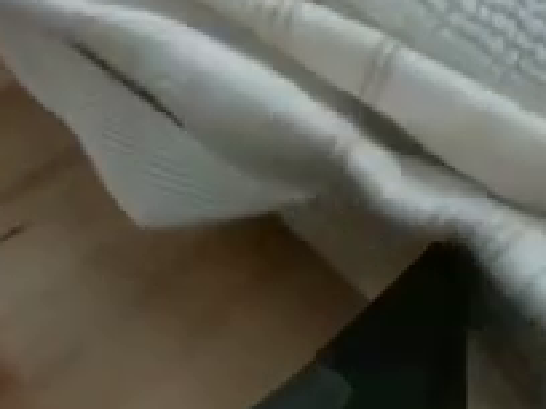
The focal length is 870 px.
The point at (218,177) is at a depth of 9.9 centimeters.
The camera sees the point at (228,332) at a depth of 11.2 centimeters.
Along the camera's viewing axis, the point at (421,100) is 8.8 centimeters out.
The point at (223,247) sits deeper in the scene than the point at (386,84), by 2.6 centimeters.
